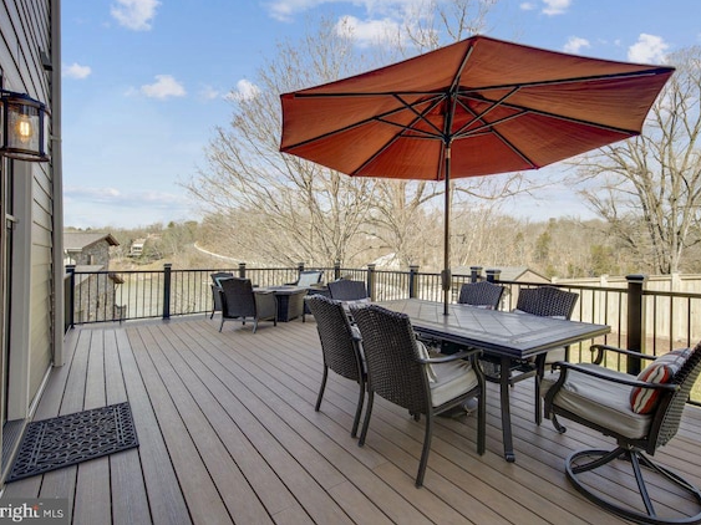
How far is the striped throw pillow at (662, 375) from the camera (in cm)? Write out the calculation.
Endpoints: (681, 348), (637, 414)
Actual size ≈ 37.6 cm
Size in the image = sqrt((681 - 637)^2 + (414 - 348)^2) = 79 px
Focal length ≈ 350 px
Distance = focal length * actual size / size in the image = 350 * 37.6 / 79 = 166.6 cm
